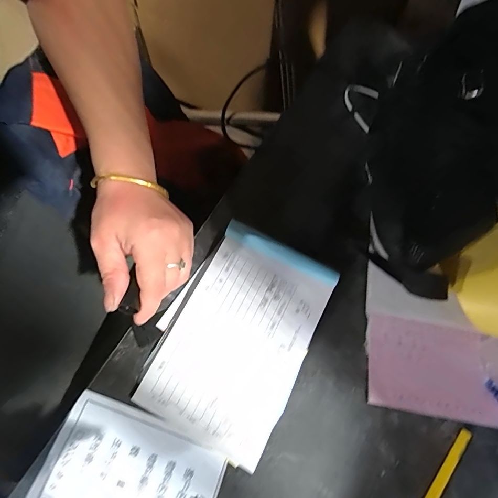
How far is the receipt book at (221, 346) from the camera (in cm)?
33.0
